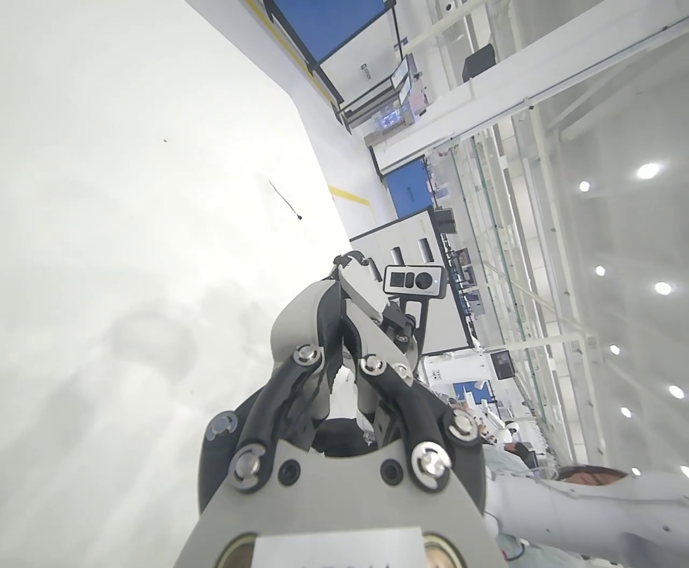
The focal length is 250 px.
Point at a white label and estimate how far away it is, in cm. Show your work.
Position in the image: (386, 547)
Edge pixels: (254, 547), (423, 547)
Apparent size = 423 - 254 = 169 px
Actual size ≈ 3.3 cm
Distance = focal length · actual size / apparent size = 250 · 3.3 / 169 = 4.9 cm
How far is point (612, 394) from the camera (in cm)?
339.8
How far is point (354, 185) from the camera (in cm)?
302.3
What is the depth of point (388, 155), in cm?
344.5
